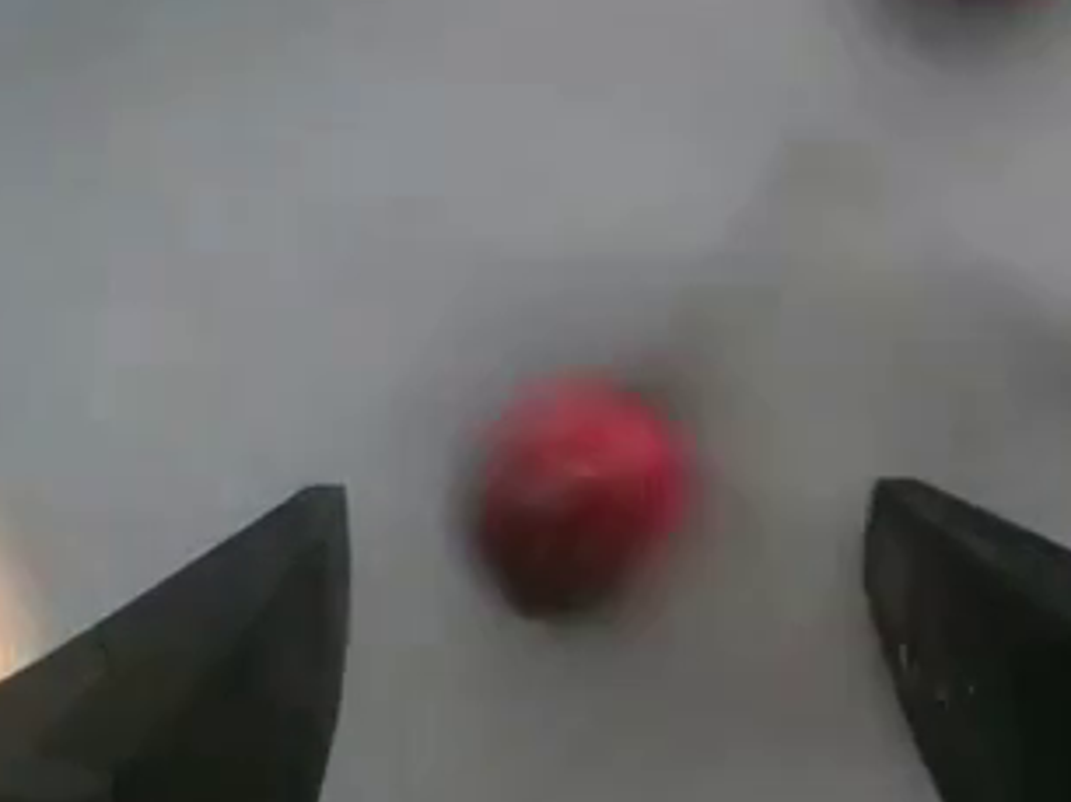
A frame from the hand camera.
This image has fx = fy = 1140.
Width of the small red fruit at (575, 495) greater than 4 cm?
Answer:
no
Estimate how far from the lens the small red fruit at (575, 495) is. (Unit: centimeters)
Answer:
11.1 cm
